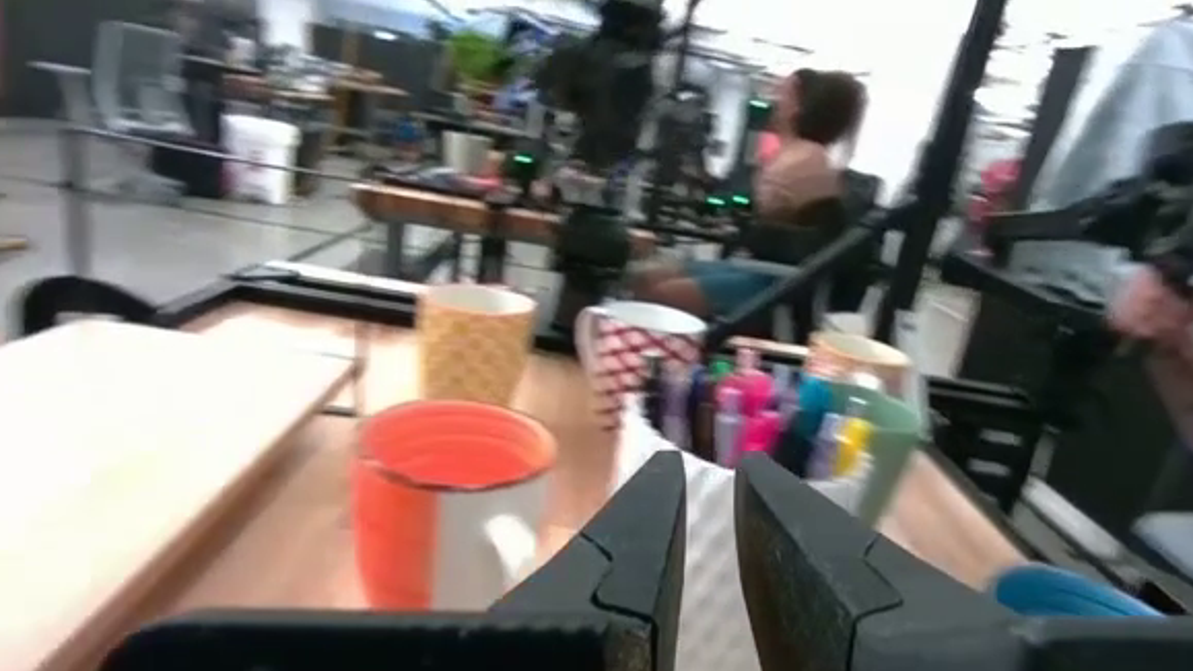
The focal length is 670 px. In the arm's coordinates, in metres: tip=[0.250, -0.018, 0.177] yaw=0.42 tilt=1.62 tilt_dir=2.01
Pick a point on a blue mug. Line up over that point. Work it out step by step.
Blue mug: pixel (1037, 589)
Where the gripper would land: below the image
Error right in the image ≈ 0.174 m
Error up in the image ≈ 0.150 m
Image right, in the arm's axes = (cos(yaw), sin(yaw)) = (cos(0.42), sin(0.42)) = (0.913, 0.408)
Image up, in the arm's axes = (-sin(yaw), cos(yaw)) = (-0.408, 0.913)
Move = error right × image right + error up × image up = 0.174 × (0.913, 0.408) + 0.150 × (-0.408, 0.913) = (0.098, 0.208) m
Goal = tip + move = (0.250, -0.018) + (0.098, 0.208) = (0.348, 0.190) m
Length of the move = √(0.098² + 0.208²) = 0.230 m
Already lined up (within 0.02 m)? 0.230 ≥ 0.02, so no
